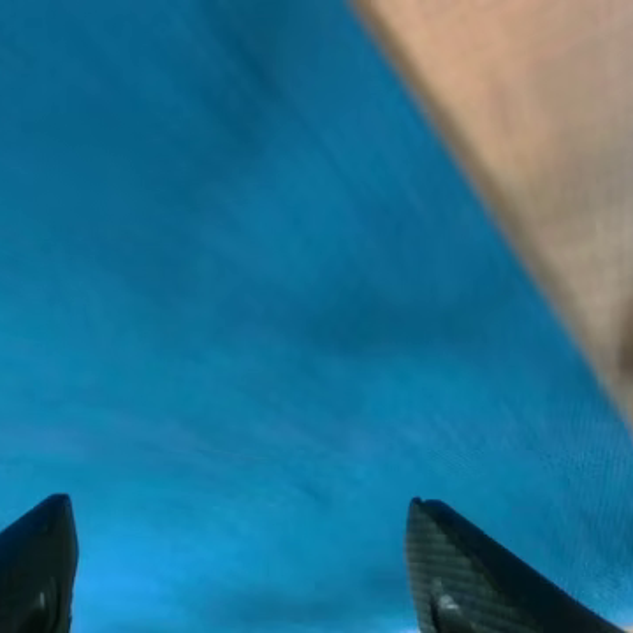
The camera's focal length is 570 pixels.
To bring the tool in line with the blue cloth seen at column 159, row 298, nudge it left.
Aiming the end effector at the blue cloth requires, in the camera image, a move up.
